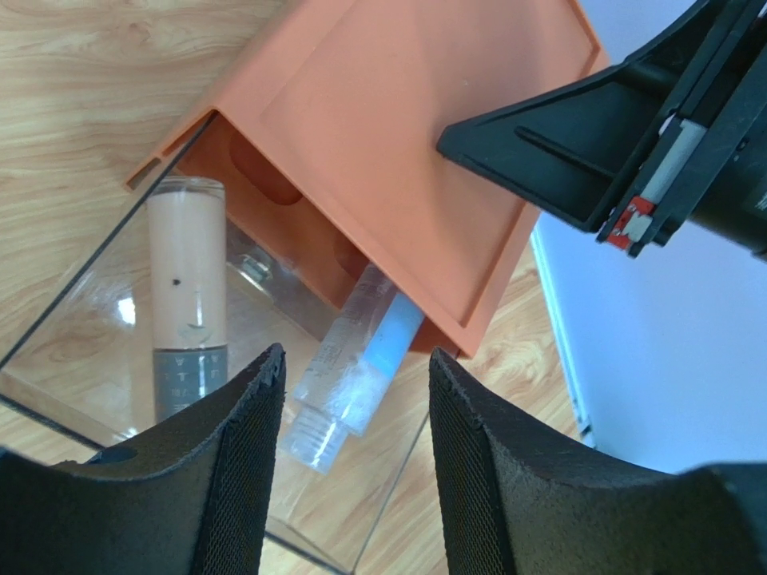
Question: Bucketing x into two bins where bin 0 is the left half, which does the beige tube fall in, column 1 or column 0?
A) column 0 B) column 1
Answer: A

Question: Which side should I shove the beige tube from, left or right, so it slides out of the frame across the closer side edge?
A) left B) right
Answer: B

